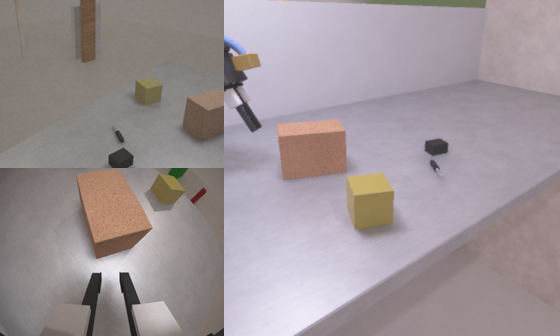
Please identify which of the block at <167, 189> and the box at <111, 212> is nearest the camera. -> The box
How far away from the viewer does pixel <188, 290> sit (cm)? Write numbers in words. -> Nineteen centimetres
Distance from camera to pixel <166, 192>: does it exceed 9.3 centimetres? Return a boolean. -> True
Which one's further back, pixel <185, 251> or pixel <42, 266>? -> Pixel <185, 251>
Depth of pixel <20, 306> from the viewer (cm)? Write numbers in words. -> Fourteen centimetres
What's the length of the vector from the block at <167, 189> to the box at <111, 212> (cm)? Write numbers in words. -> Eighteen centimetres
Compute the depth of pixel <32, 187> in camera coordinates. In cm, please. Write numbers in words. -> Twenty-one centimetres
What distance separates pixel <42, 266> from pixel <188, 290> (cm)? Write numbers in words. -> Thirty-one centimetres
